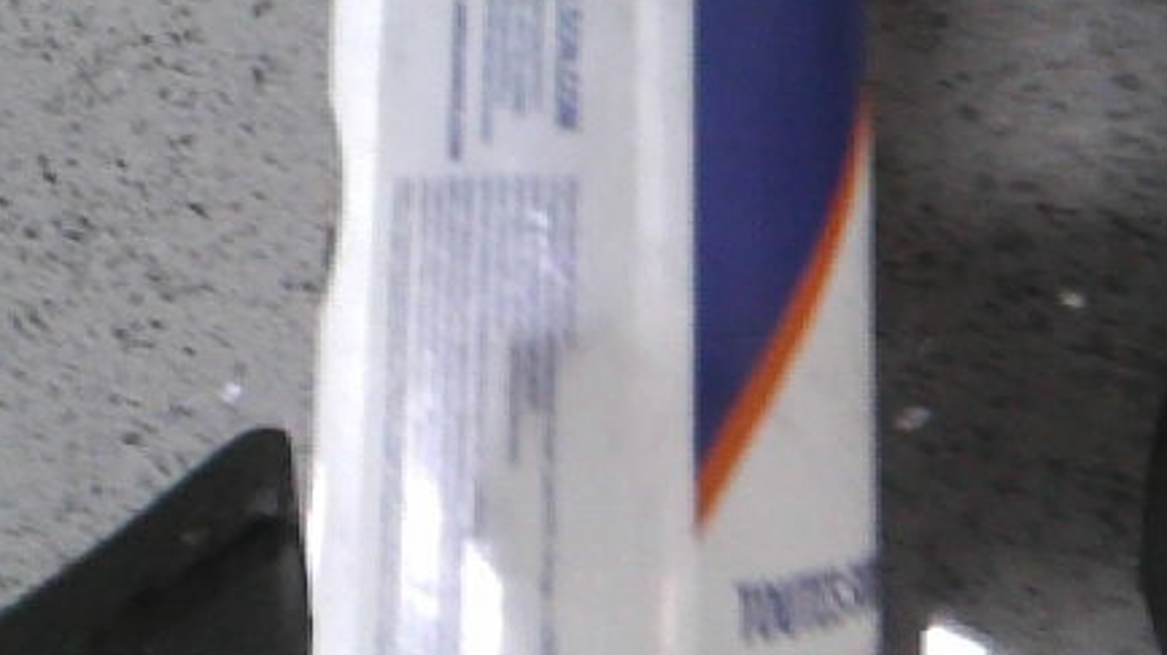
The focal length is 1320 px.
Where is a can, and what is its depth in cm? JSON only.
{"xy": [591, 516], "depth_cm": 14.1}
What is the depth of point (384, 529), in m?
0.144
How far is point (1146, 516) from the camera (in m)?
0.121
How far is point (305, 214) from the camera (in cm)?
23.7
